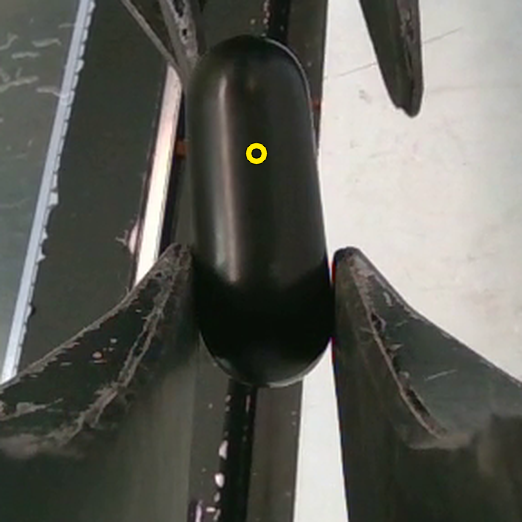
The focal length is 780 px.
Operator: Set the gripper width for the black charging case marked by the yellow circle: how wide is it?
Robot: 22 mm
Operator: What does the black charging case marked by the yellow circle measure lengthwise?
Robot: 63 mm
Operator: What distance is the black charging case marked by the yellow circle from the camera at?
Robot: 136 mm
